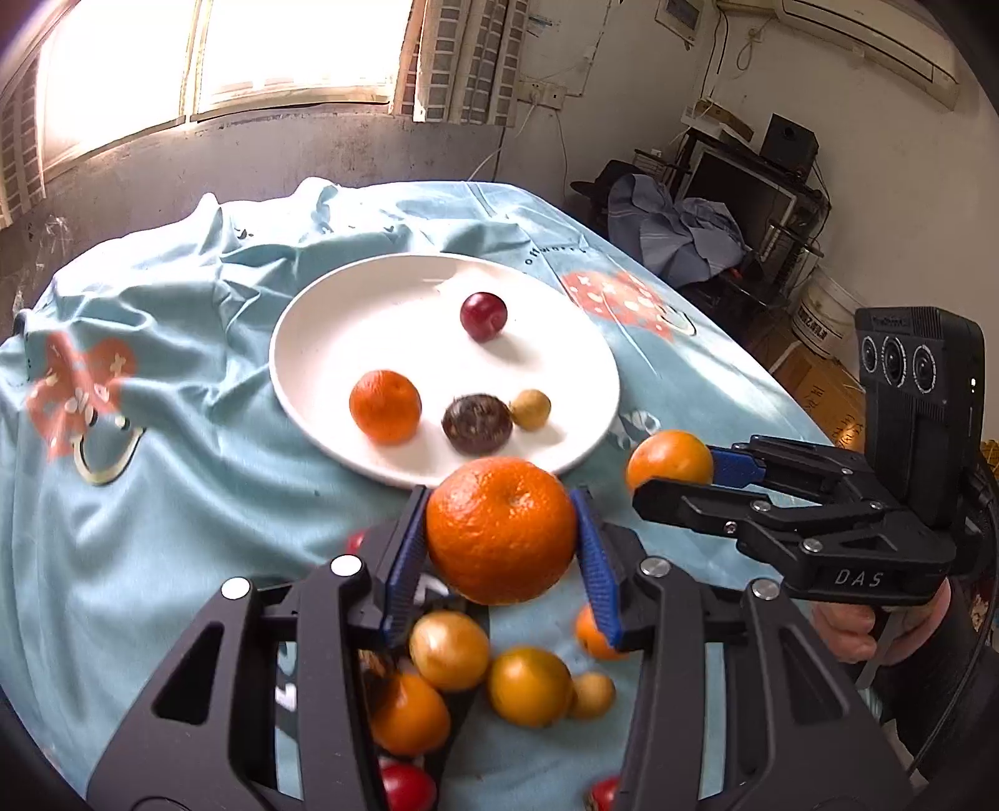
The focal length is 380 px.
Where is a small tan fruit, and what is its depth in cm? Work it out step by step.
Location: (531, 408)
Edges: (519, 392), (542, 426)
Apparent span = √((542 - 519)² + (426 - 392)²) = 41 px
Real span ≈ 2.7 cm
Distance from the camera = focal length × real span / apparent span = 380 × 2.7 / 41 = 25.0 cm
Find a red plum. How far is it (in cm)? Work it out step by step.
Location: (482, 317)
Edges: (470, 295), (498, 335)
Apparent span = √((498 - 470)² + (335 - 295)²) = 49 px
Real span ≈ 4.0 cm
Distance from the camera = focal length × real span / apparent span = 380 × 4.0 / 49 = 31.0 cm
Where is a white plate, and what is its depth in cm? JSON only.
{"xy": [294, 399], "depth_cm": 20.6}
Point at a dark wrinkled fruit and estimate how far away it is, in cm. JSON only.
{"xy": [478, 423], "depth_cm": 22.9}
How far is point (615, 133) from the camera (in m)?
1.133
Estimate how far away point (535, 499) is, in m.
0.101
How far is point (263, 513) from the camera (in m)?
0.175
